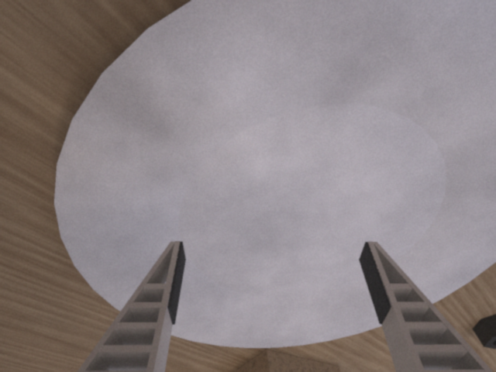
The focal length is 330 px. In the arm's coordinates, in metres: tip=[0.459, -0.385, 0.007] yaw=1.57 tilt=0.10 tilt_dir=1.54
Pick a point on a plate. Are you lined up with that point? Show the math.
Plate: at (287, 161)
Where the gripper would land: (254, 159)
Error right in the picture ≈ 0.016 m
Error up in the picture ≈ -0.003 m
Picture right, in the arm's axes = (cos(yaw), sin(yaw)) = (cos(1.57), sin(1.57)) = (0.001, 1.000)
Picture up, in the arm's axes = (-sin(yaw), cos(yaw)) = (-1.000, 0.001)
Move = error right × picture right + error up × picture up = 0.016 × (0.001, 1.000) + (-0.003) × (-1.000, 0.001) = (0.003, 0.016) m
Goal = tip + move = (0.459, -0.385) + (0.003, 0.016) = (0.462, -0.369) m
Distance to move = √(0.003² + 0.016²) = 0.016 m
Lined up (within 0.02 m)? 0.016 < 0.02, so yes
